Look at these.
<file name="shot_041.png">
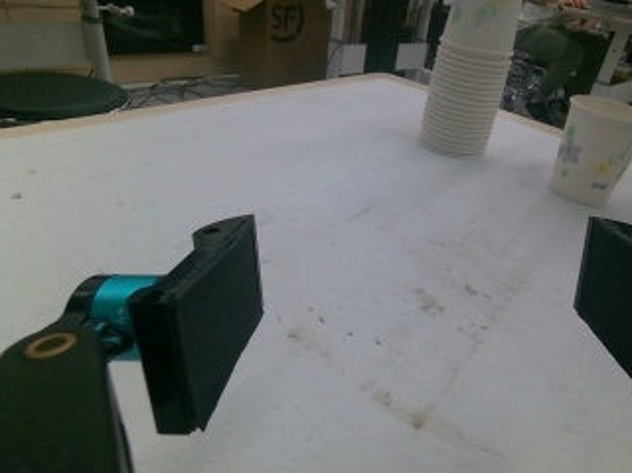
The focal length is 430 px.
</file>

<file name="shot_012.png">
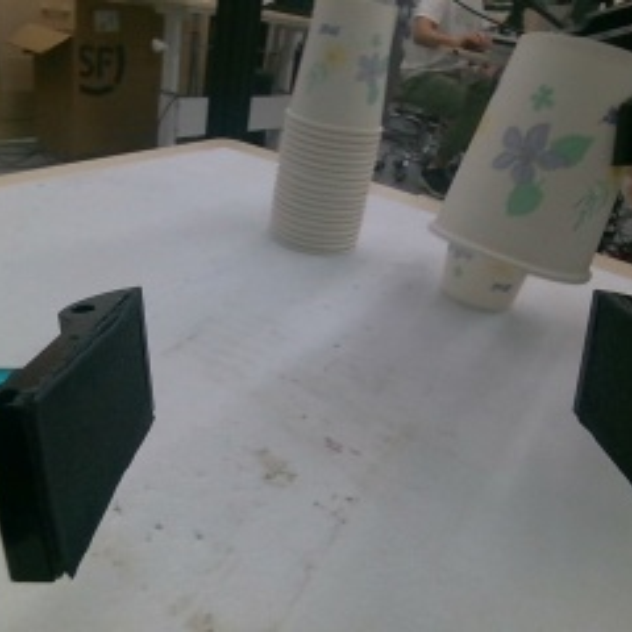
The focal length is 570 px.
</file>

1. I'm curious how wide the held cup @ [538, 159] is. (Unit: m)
roughly 0.053 meters
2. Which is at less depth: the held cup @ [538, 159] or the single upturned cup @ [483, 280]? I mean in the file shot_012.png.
the held cup
